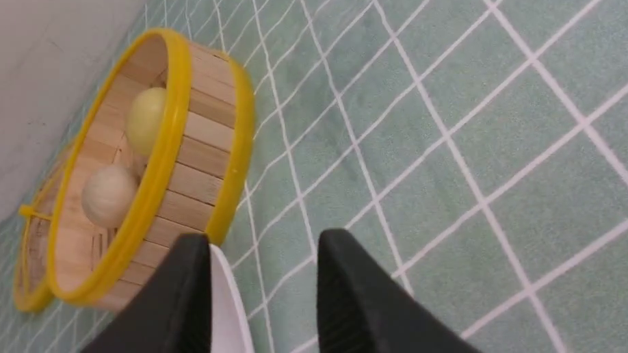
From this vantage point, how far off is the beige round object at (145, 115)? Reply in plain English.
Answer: Its depth is about 0.473 m.
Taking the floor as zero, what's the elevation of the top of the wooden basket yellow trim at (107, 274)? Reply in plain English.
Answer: It reaches 0.065 m.
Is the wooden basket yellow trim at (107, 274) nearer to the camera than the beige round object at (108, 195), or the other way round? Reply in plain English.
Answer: The closer one is the wooden basket yellow trim.
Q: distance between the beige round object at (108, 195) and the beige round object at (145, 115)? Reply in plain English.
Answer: Approximately 0.098 m.
